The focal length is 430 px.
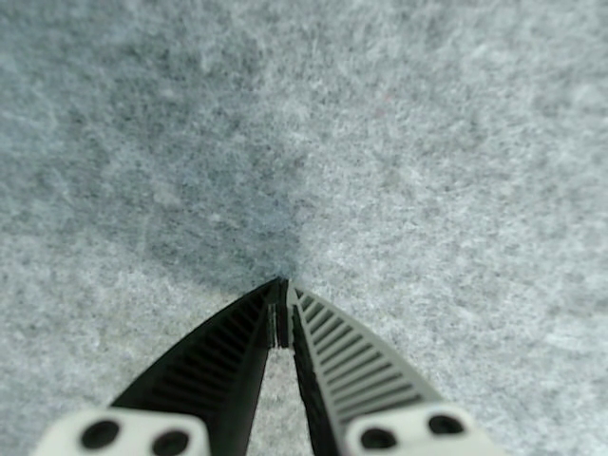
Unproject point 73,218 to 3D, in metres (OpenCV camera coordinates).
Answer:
(-0.061, -0.003, 0.114)

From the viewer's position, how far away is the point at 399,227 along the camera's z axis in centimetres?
11.2

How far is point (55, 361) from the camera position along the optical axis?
0.14 meters

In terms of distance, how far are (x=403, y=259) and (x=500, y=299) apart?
0.03 m

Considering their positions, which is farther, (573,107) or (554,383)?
(554,383)

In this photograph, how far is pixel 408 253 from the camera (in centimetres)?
11.6

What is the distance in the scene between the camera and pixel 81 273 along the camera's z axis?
0.396ft

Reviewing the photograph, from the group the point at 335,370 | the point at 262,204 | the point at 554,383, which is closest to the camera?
the point at 335,370

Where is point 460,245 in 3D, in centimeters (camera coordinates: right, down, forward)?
(4.2, 0.4, 11.4)

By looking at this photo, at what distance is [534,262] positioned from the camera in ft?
0.38

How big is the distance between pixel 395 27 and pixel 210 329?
0.08 metres

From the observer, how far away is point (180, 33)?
9.4 centimetres

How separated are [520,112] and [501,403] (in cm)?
9.2

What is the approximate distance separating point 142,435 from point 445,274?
84 millimetres

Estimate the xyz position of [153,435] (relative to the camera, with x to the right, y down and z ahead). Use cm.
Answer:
(-2.4, 3.4, 7.0)

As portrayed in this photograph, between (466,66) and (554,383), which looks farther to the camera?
(554,383)

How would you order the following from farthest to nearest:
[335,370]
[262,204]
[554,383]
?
1. [554,383]
2. [262,204]
3. [335,370]

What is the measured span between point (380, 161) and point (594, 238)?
0.06 m

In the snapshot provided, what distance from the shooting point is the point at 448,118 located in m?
0.10

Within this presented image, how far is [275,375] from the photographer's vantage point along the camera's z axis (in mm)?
137

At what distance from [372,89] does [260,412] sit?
0.353 ft

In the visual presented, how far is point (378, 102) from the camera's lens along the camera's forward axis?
99 millimetres
